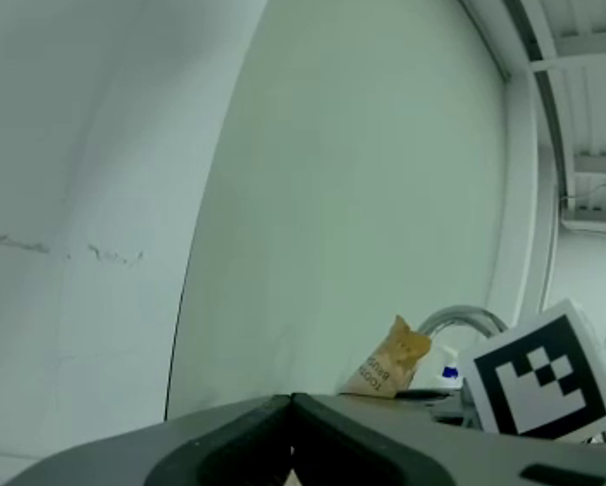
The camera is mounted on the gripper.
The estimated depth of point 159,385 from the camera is 18 cm.
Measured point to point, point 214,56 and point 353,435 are 28 cm apart.
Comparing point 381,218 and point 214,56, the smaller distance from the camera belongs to point 214,56.
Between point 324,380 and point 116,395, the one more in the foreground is point 116,395.
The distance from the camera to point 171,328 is 19 cm.
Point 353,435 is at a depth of 7 cm.
